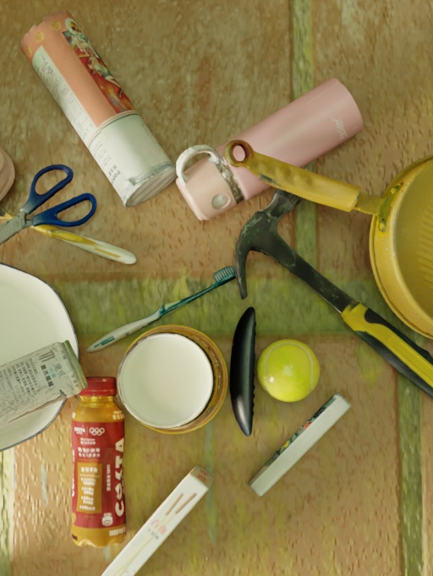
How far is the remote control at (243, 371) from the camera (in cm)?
81.8
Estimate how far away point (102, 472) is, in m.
0.80
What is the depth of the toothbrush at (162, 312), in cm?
85.1
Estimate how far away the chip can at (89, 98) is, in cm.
84.5
